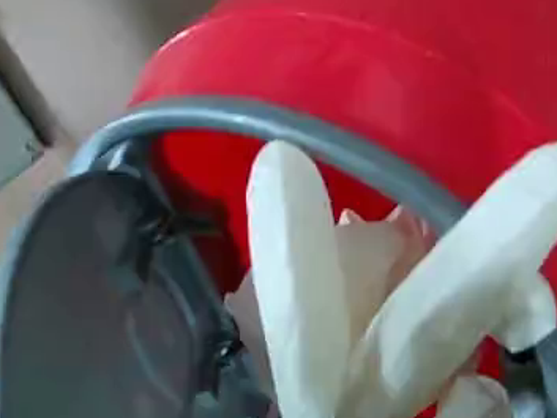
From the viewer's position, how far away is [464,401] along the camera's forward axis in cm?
14.1

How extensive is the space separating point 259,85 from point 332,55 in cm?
1.9

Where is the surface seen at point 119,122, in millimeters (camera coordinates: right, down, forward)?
(-41, -23, 165)

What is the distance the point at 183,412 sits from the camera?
21.1cm

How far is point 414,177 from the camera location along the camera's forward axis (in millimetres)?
131

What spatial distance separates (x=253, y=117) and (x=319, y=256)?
3.4cm

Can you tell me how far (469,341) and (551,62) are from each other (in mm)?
82

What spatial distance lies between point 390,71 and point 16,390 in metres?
0.103

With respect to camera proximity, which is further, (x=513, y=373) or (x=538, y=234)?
(x=513, y=373)

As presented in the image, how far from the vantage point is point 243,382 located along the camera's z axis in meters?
0.240

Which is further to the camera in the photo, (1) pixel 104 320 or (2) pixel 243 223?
(2) pixel 243 223

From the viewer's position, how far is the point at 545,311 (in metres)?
0.139

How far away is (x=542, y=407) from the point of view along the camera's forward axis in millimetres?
160

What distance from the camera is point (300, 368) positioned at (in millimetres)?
134

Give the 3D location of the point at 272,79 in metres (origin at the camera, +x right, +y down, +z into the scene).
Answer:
(-0.001, -0.030, 0.143)

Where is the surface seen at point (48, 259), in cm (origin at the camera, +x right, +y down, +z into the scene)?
(-5.1, 1.1, 14.7)

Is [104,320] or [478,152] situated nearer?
[478,152]

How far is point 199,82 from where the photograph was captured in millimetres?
155

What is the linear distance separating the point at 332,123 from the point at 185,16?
1.022ft

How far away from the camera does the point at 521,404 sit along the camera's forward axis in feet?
0.541

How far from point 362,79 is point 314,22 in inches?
0.80

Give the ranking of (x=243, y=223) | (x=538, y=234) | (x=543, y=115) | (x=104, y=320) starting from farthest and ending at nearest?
(x=243, y=223)
(x=104, y=320)
(x=543, y=115)
(x=538, y=234)

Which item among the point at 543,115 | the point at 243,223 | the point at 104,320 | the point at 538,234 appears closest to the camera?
the point at 538,234
